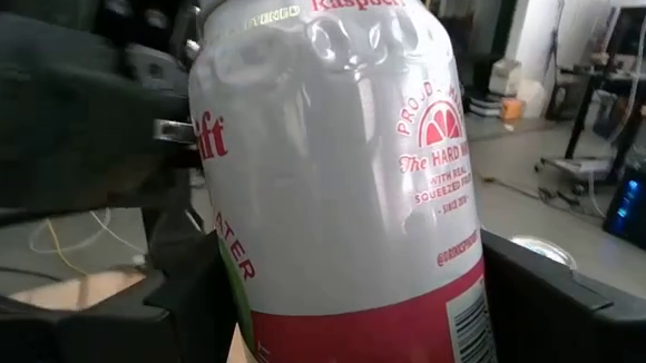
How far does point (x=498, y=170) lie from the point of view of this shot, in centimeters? I'd say 350.7cm.
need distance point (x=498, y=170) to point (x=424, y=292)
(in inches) The distance is about 151.2in.
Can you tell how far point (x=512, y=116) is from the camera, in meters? The camera is 4.536m from point (x=512, y=116).
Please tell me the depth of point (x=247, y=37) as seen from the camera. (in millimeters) Point (x=247, y=37) sits about 67mm away.
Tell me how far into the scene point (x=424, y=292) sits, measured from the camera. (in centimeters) I'd say 6.8cm.
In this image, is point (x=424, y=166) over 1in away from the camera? yes
